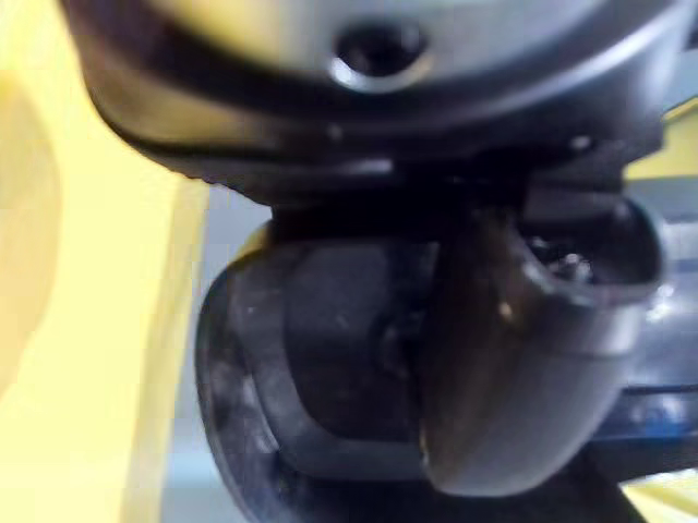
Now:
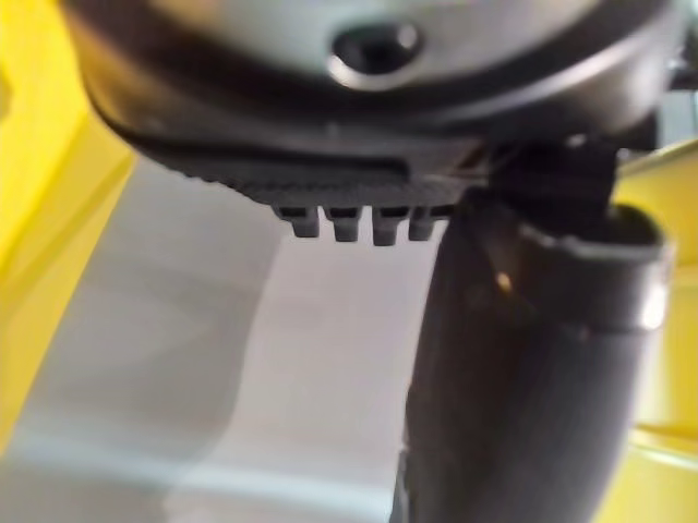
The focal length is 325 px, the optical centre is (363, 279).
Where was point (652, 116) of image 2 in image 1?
on the gripper
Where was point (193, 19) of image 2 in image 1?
on the gripper
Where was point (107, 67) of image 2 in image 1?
on the gripper
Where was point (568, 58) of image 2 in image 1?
on the gripper
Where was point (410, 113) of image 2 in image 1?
on the gripper
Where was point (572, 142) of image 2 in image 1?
on the gripper
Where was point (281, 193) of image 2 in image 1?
on the gripper
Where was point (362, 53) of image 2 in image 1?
on the gripper
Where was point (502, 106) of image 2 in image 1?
on the gripper
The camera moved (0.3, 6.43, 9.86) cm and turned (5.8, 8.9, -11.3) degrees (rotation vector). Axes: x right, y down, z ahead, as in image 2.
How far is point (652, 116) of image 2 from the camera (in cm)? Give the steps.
Match in image 1: it moves with the camera, so can't triangulate
Depth by eye ≈ 4.7 cm
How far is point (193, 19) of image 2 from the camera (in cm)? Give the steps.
Match in image 1: it moves with the camera, so can't triangulate
Depth by eye ≈ 3.9 cm
